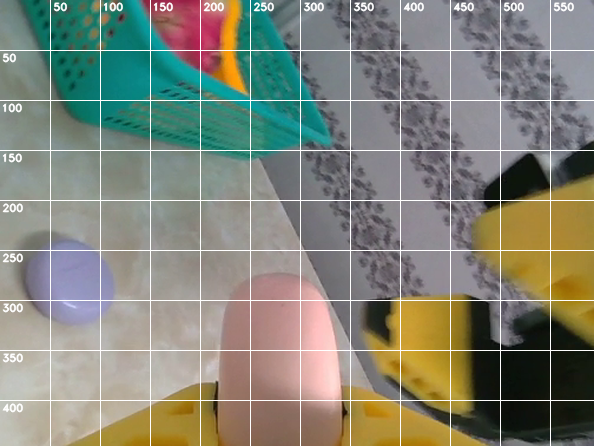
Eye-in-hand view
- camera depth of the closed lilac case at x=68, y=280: 23.9 centimetres
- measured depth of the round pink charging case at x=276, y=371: 7.0 centimetres
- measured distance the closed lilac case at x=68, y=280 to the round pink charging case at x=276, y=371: 20.7 centimetres
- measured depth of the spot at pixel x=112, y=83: 30.7 centimetres
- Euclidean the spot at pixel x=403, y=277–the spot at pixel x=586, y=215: 53.7 centimetres
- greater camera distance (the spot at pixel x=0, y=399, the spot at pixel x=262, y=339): the spot at pixel x=0, y=399
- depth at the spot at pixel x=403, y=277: 66.2 centimetres
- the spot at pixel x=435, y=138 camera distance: 64.7 centimetres
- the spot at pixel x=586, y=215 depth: 13.5 centimetres
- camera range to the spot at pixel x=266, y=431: 6.7 centimetres
